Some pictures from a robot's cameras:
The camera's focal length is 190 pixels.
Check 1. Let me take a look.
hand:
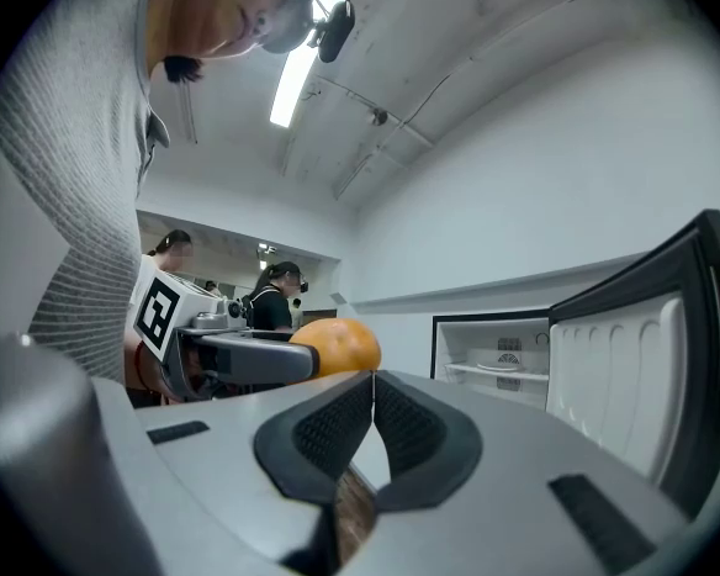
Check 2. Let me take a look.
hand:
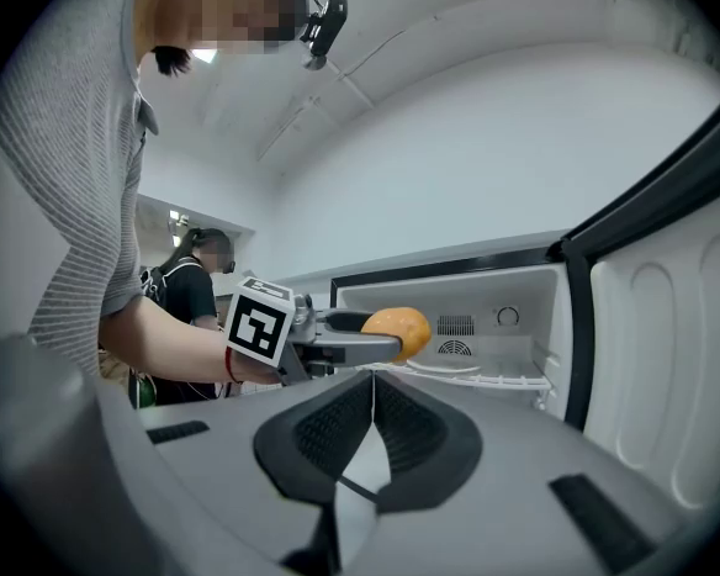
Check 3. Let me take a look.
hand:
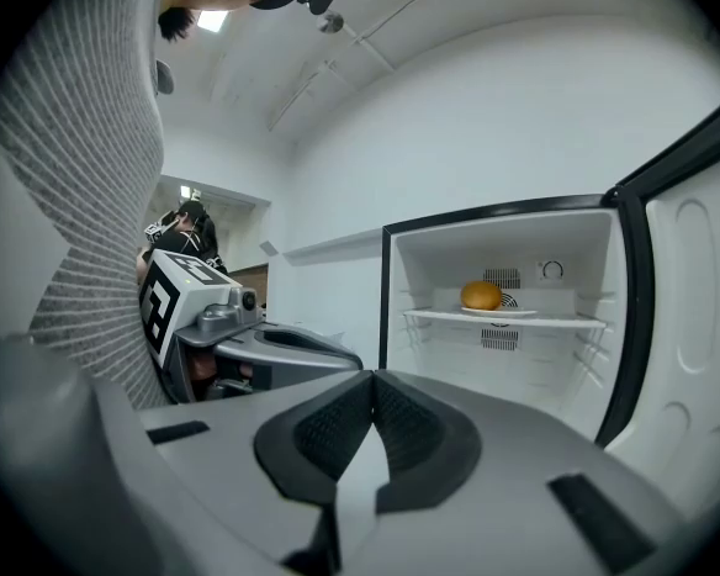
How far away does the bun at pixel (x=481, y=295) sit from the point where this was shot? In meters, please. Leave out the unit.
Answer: 0.3
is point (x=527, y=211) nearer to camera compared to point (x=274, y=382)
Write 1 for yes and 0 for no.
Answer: 0
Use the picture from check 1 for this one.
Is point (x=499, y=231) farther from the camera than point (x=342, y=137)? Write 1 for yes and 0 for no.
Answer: 0
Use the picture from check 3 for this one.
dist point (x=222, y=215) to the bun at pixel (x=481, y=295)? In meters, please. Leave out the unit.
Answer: 4.9
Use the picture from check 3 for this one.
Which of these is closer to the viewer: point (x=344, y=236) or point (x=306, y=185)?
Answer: point (x=344, y=236)
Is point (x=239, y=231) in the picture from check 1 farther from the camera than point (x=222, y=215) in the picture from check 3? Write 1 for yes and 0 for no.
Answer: 0
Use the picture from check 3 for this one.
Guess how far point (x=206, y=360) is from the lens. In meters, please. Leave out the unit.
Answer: 0.1
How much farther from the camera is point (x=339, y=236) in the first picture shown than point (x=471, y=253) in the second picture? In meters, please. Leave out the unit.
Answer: 2.1
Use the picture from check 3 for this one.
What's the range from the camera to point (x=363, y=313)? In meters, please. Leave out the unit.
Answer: 1.4
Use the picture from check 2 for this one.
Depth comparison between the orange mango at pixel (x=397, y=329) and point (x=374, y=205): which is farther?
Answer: point (x=374, y=205)
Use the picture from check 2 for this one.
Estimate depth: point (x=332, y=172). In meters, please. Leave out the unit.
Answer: 1.6
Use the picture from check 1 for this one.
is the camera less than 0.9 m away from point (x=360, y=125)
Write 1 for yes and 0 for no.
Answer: 0
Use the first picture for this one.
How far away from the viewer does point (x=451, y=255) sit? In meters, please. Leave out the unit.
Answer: 1.3
